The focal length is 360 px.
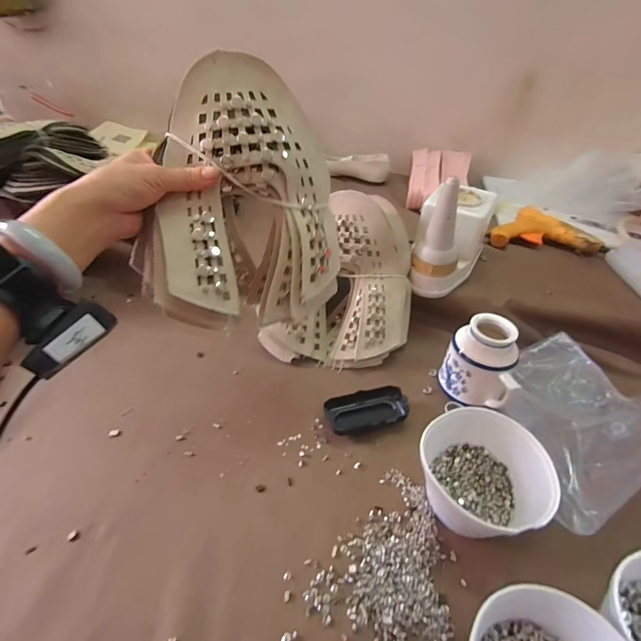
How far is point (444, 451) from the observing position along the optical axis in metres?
0.435

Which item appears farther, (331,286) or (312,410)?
(312,410)

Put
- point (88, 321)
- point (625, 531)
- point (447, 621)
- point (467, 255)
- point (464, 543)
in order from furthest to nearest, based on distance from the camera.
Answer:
point (467, 255) → point (625, 531) → point (464, 543) → point (447, 621) → point (88, 321)

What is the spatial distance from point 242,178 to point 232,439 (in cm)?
31.5

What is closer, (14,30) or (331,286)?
(331,286)

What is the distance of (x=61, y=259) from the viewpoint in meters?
0.289

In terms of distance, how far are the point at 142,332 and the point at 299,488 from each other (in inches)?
14.48

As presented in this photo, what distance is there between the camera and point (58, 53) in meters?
1.028

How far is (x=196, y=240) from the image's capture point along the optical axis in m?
0.348

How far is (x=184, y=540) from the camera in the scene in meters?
0.376

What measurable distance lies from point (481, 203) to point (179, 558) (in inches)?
24.60

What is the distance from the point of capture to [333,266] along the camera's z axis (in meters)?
0.404

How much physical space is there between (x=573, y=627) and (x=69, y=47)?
5.137 ft

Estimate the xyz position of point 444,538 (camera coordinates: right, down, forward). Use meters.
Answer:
(0.131, 0.231, 0.386)

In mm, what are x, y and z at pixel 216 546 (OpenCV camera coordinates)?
(-107, 233, 374)

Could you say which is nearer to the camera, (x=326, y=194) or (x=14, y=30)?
(x=326, y=194)

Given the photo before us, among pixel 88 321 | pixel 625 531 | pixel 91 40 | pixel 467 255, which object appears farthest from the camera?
pixel 91 40

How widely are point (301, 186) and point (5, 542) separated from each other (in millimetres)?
475

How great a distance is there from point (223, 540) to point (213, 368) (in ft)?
0.803

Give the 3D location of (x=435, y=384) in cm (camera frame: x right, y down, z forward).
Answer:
(17.1, 9.5, 53.9)

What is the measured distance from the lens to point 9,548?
36.7 centimetres

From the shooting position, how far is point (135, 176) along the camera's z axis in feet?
1.043

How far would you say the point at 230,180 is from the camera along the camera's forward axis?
1.188 ft
